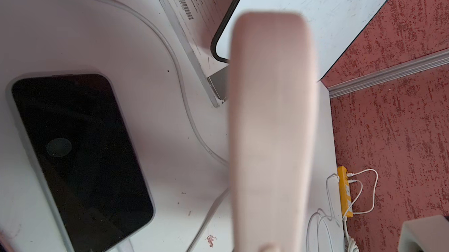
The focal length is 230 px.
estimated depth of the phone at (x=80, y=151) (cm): 19.3
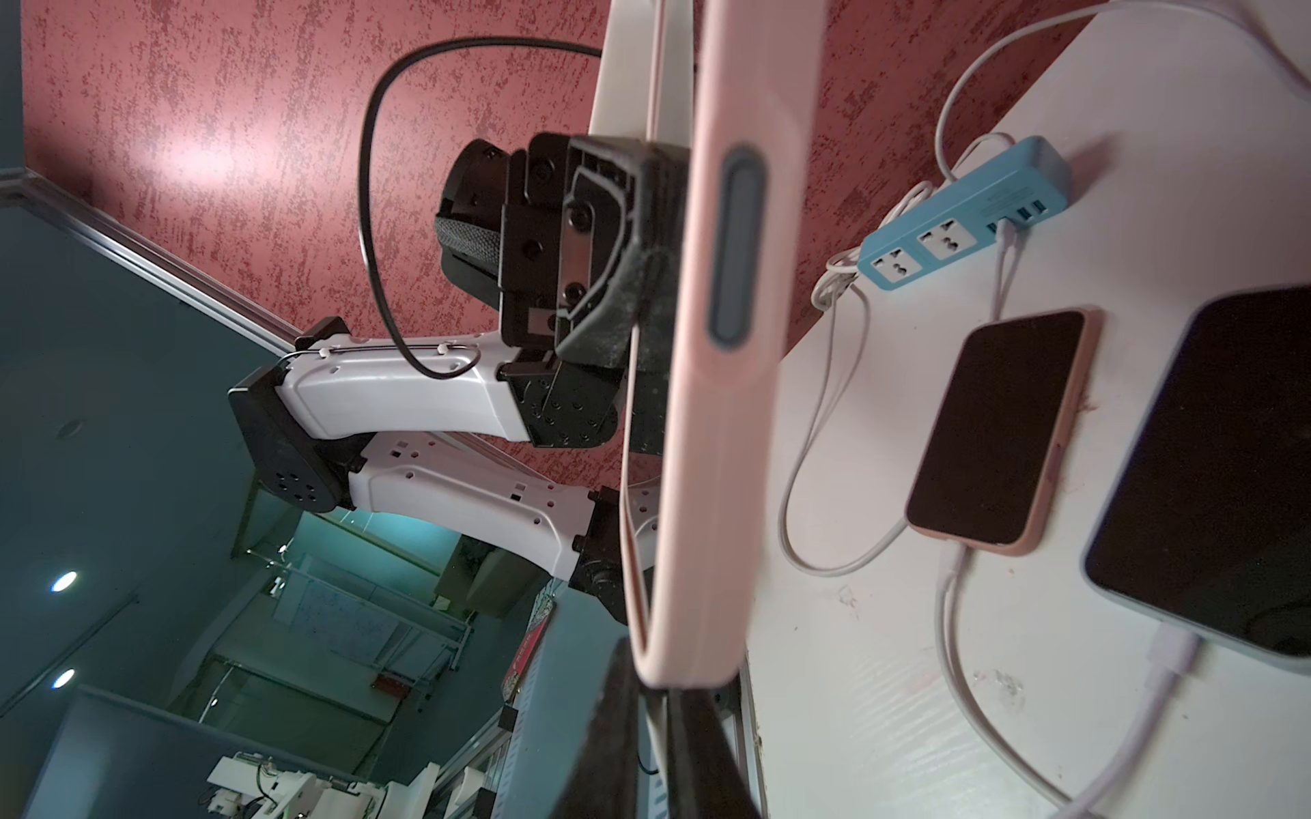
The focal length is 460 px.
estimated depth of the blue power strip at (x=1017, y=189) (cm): 33.6
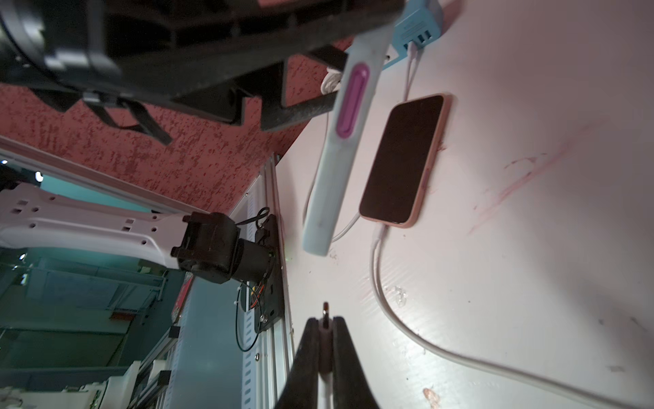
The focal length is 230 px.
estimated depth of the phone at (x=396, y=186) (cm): 25.7
